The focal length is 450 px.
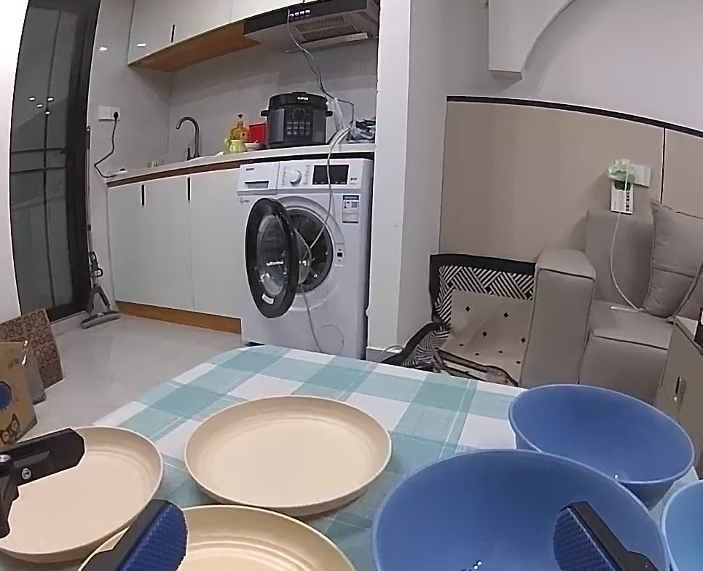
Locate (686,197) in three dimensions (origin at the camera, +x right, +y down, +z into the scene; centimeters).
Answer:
(148.8, -49.6, 159.1)

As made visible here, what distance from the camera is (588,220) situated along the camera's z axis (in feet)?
5.718

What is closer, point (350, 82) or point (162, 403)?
point (162, 403)

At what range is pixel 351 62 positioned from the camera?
2.247 m

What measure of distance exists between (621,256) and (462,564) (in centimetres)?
179.5

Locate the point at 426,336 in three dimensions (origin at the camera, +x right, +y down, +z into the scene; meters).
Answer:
(0.350, 0.236, 2.058)

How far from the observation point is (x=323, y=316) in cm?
185.6

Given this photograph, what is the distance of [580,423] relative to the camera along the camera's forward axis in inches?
14.86

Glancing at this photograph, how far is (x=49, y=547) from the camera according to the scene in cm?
25.3

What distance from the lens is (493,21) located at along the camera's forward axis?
5.932ft

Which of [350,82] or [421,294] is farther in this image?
[350,82]

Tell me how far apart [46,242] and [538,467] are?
2784mm

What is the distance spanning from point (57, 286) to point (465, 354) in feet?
7.761

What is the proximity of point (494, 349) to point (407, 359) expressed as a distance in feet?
1.662

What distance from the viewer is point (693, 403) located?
0.685 meters

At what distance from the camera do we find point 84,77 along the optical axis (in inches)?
86.71

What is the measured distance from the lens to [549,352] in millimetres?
1284

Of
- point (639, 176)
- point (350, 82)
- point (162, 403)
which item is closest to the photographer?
point (162, 403)

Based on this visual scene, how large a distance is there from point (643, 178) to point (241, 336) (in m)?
2.005

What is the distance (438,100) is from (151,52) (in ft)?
5.993

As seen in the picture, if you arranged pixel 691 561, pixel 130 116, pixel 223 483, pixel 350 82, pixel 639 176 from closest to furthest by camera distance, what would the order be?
pixel 691 561, pixel 223 483, pixel 639 176, pixel 350 82, pixel 130 116

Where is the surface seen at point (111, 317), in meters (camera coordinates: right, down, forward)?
(-1.517, 0.133, 2.536)
